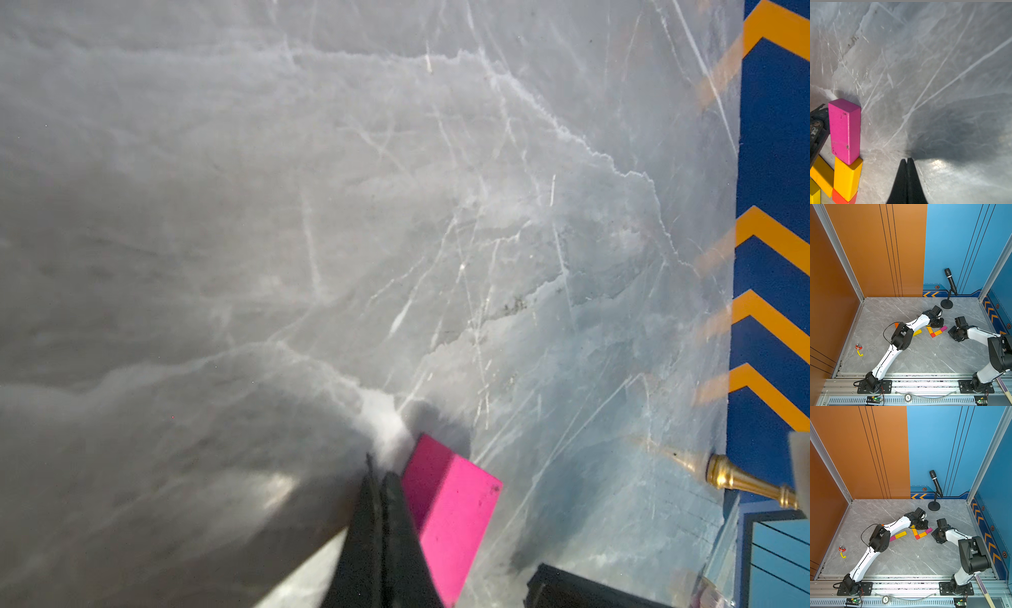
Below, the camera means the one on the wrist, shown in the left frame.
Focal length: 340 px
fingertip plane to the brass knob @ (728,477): 15.0 cm
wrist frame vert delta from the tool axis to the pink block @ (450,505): down by 0.7 cm
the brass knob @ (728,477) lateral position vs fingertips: right by 32.2 cm
